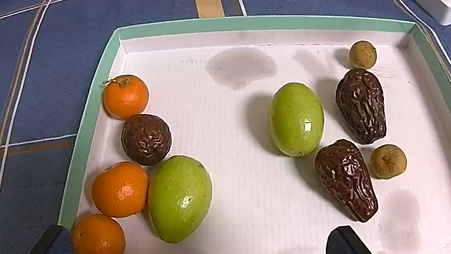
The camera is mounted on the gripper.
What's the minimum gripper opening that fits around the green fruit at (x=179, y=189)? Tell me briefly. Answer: Around 37 mm, I'd say.
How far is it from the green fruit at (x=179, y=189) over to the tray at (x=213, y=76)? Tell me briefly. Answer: Roughly 122 mm.
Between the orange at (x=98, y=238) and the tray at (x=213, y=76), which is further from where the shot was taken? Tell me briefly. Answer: The tray lies farther out.
